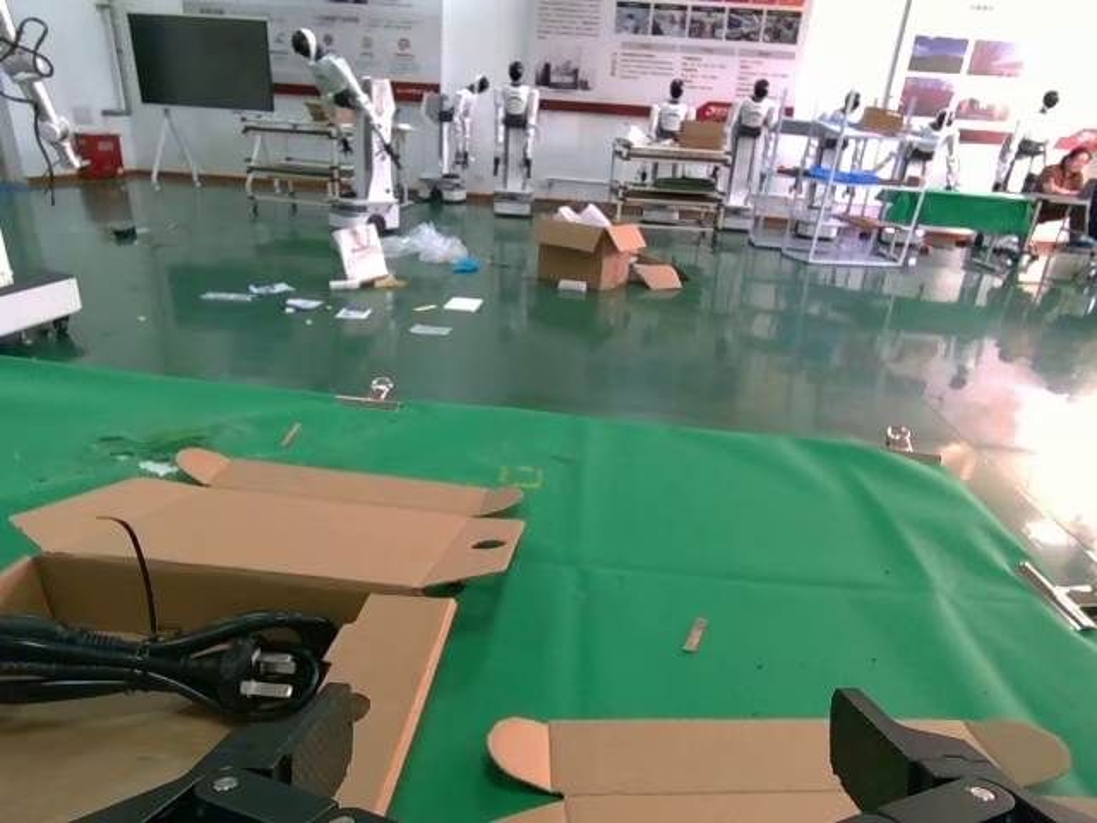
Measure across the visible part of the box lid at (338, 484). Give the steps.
Physical size ≈ 29.6 cm
Opposite edges: (177, 464), (512, 507)
Size in pixels = √((512 − 177)² + (507 − 464)²) = 338 px
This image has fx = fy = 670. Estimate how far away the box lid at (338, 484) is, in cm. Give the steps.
Distance from the camera = focal length × physical size ÷ size in pixels = 670 × 29.6 ÷ 338 = 58.7 cm
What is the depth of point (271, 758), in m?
0.109
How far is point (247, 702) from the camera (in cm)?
35.2
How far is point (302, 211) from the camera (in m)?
5.674
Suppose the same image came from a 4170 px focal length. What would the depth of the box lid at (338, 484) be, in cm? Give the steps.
Distance from the camera = focal length × physical size ÷ size in pixels = 4170 × 29.6 ÷ 338 = 365.2 cm
